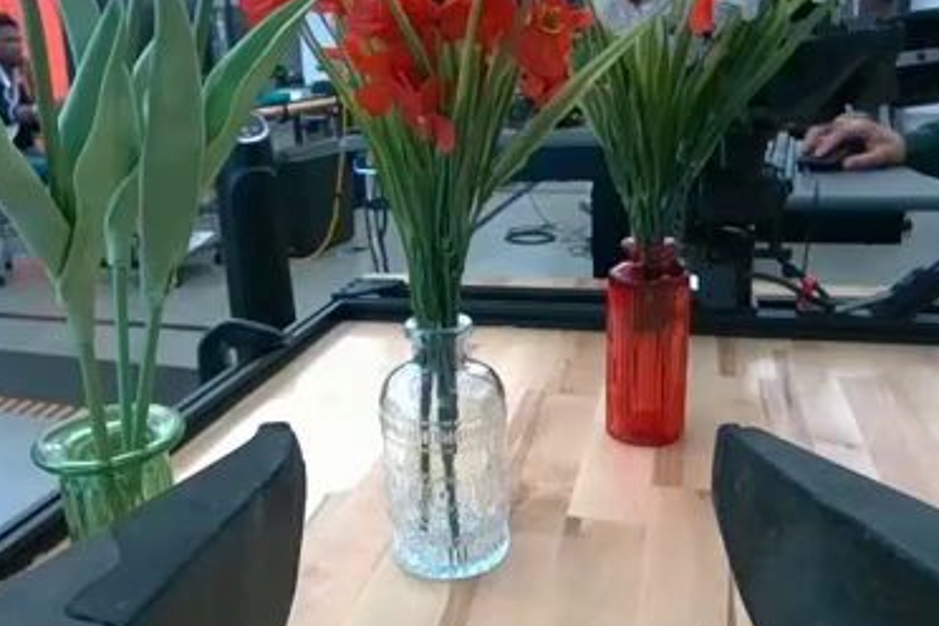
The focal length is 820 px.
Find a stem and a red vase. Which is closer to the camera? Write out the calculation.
Stem: pixel (54, 157), depth: about 22.1 cm
Red vase: pixel (647, 296), depth: about 46.0 cm
Compare the depths: 22.1 < 46.0
Closer to the camera: stem
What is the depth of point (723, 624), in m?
0.368
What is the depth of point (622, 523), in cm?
45.2
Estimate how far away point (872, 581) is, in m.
0.074
